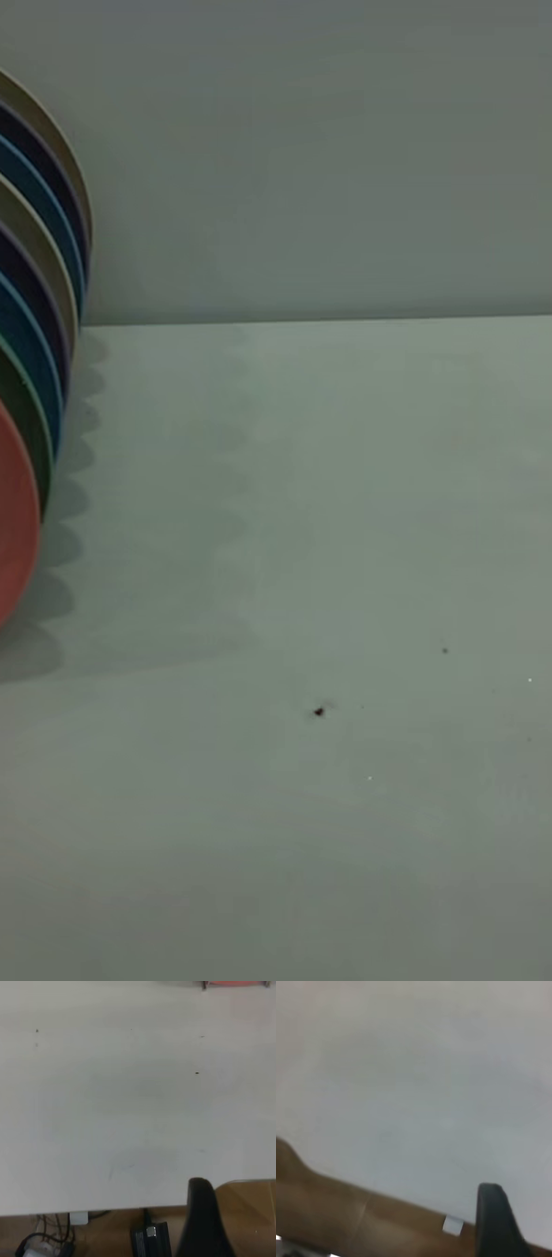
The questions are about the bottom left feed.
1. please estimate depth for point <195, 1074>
39.3 centimetres
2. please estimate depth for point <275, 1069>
39.1 centimetres
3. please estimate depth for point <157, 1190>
35.3 centimetres
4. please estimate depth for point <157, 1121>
38.1 centimetres
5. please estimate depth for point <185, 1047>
40.7 centimetres
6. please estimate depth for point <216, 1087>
38.8 centimetres
